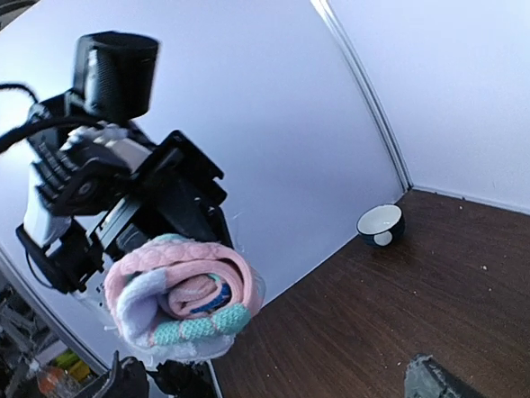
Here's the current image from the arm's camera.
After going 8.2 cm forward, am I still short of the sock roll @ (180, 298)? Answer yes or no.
No.
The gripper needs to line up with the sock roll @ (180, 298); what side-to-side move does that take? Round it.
4 cm left.
